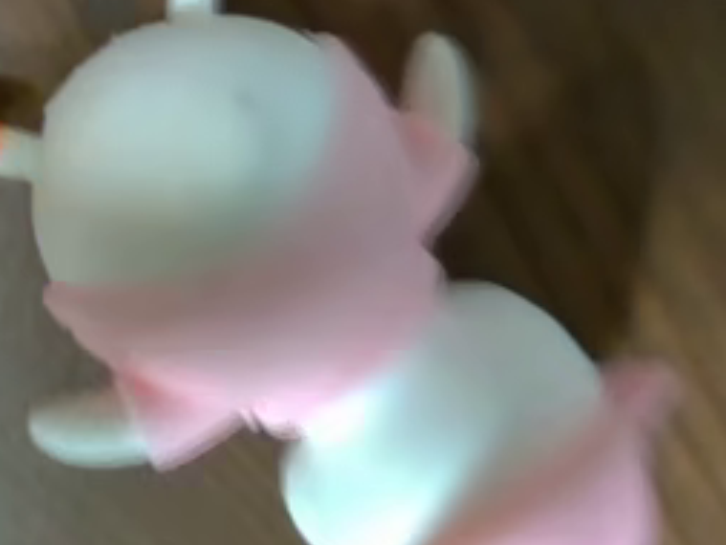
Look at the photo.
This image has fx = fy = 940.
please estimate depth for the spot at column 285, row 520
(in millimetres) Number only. 174
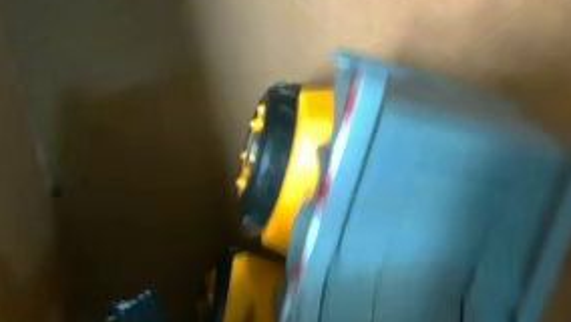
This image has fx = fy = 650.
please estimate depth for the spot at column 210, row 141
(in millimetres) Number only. 181
